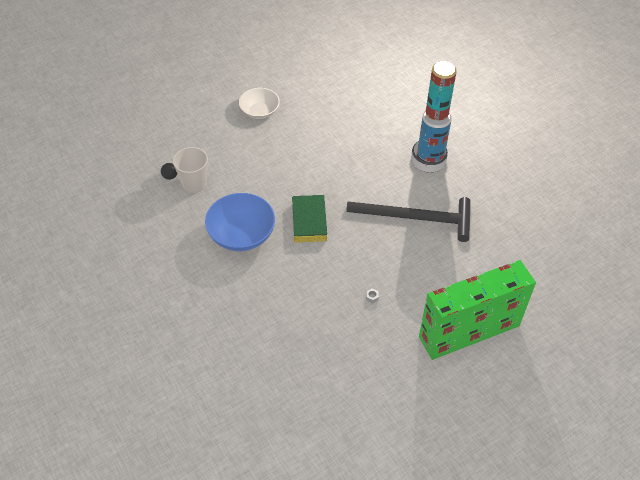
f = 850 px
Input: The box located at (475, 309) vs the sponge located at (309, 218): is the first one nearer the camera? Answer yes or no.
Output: Yes
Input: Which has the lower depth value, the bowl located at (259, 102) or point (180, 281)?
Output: Point (180, 281)
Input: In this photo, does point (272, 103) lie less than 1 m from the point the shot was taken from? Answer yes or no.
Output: No
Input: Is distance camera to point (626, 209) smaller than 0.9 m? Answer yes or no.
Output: No
